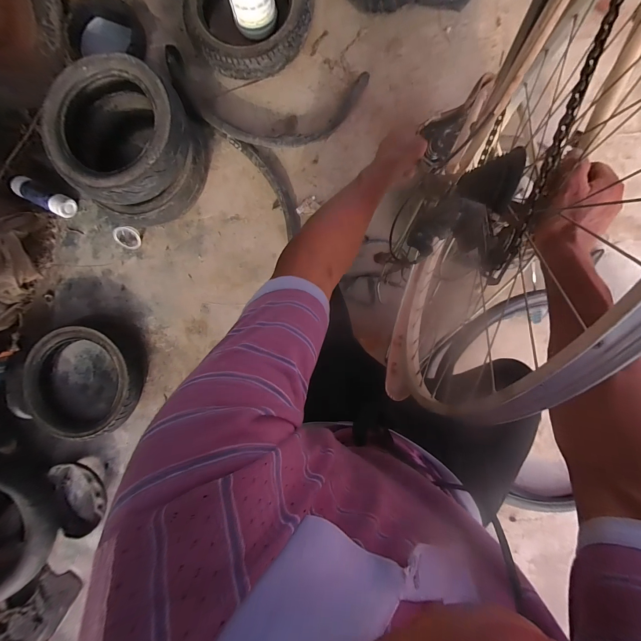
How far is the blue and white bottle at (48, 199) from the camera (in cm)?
88.0
